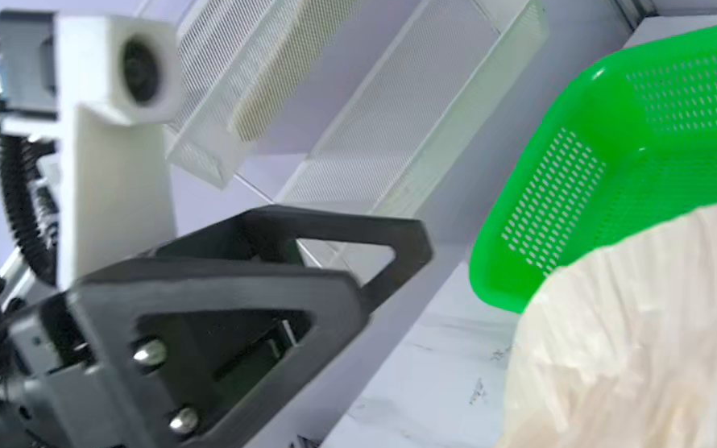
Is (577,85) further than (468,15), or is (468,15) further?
(468,15)

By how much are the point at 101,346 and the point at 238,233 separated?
0.077 meters

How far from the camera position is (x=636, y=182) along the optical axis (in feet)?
1.710

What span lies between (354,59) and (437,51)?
0.305 ft

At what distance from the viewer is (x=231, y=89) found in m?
0.484

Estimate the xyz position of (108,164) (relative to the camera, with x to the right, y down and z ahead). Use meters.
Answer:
(-0.079, -0.017, 0.190)

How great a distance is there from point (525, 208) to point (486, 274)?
0.273ft

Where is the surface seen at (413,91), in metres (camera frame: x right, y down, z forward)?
(0.065, -0.135, 0.614)

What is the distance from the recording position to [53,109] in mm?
187

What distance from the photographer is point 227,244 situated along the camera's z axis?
21.7 centimetres

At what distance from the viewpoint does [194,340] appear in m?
0.166

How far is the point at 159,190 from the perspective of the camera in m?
0.209

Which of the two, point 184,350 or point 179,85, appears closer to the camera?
point 184,350

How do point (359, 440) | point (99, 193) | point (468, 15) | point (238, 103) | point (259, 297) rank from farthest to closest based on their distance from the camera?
point (359, 440) > point (468, 15) > point (238, 103) > point (99, 193) > point (259, 297)

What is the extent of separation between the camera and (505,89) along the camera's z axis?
557mm

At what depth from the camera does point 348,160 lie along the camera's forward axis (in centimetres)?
63.2

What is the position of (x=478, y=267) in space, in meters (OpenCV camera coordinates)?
(0.115, 0.039, 0.497)

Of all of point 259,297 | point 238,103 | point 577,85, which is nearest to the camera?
point 259,297

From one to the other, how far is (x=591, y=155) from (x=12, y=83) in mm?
501

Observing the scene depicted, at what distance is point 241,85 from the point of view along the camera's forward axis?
48.8cm

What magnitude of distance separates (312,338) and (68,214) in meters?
0.088

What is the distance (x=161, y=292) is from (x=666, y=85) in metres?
0.488

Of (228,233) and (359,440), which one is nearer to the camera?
(228,233)
